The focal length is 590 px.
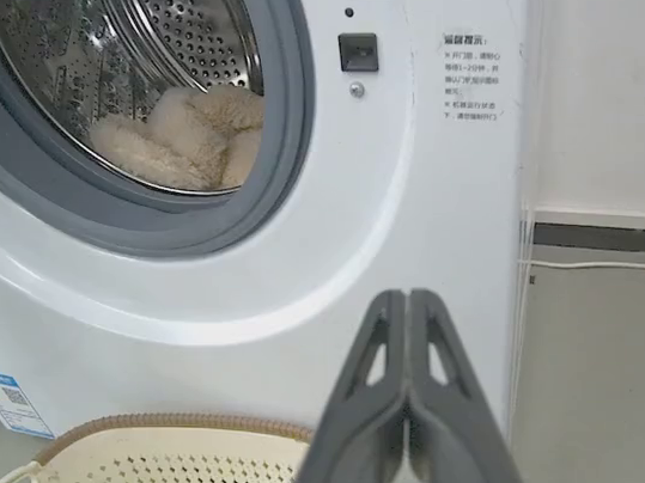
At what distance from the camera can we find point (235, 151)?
0.61 m

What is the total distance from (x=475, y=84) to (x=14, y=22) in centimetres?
44.8

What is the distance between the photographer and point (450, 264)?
0.38 metres

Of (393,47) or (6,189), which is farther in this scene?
(6,189)

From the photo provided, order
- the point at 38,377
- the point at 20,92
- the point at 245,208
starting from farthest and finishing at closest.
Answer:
the point at 38,377 > the point at 20,92 > the point at 245,208

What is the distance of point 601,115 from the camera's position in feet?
2.64

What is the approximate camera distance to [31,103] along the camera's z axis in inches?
22.43

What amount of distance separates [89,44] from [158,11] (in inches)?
4.74

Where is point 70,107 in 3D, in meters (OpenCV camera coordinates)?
(-0.243, -0.130, 0.604)

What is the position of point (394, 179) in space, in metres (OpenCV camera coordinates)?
(0.046, -0.040, 0.375)

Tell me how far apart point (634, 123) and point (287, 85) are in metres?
0.63

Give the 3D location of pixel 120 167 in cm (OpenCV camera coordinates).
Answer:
(-19.4, -7.1, 59.5)

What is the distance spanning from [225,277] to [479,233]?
224 mm

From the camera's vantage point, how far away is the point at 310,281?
0.46 m

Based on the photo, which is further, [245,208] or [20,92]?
[20,92]

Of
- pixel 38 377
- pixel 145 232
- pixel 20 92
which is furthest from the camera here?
pixel 38 377

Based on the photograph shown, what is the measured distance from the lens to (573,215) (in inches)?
35.32

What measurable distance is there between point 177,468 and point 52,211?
27.5 centimetres

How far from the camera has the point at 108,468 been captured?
0.59m

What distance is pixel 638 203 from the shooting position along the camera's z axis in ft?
2.79

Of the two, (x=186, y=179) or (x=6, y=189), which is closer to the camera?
(x=6, y=189)

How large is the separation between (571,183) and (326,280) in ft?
1.92

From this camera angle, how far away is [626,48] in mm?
748
